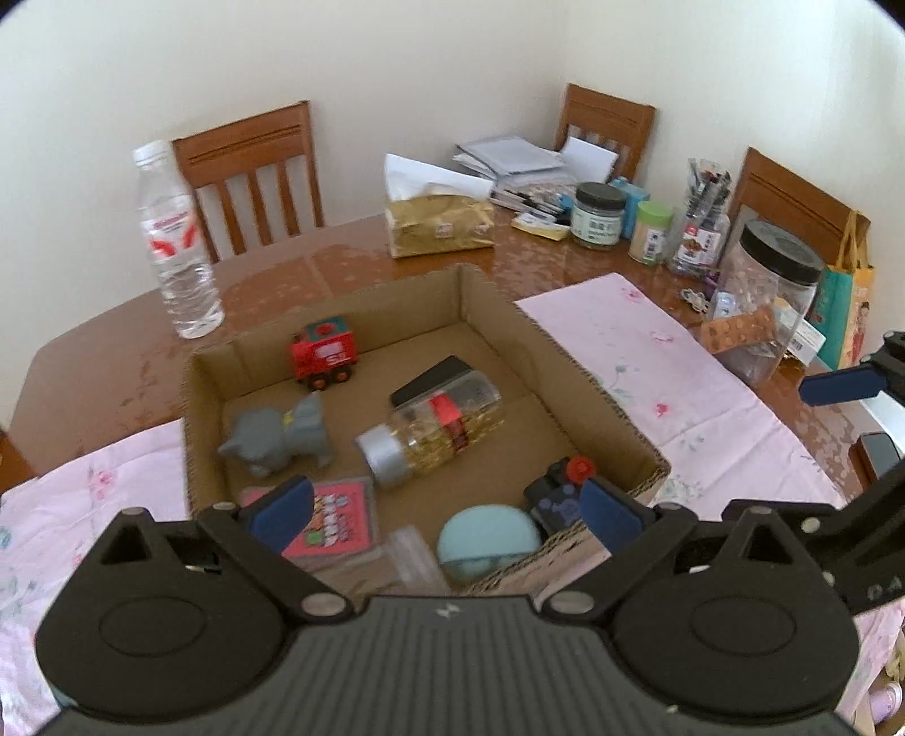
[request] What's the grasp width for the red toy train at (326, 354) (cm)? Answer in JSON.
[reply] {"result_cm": 5.1}
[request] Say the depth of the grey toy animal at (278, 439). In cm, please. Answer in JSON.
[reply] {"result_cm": 25.4}
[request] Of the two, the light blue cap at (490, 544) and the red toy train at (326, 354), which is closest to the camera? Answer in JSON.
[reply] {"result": "light blue cap"}
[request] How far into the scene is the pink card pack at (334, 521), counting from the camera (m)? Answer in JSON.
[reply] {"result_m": 0.237}
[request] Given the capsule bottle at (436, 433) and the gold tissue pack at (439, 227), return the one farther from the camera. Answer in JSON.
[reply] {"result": "gold tissue pack"}
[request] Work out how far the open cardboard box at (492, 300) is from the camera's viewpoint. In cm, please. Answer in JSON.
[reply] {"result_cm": 33.5}
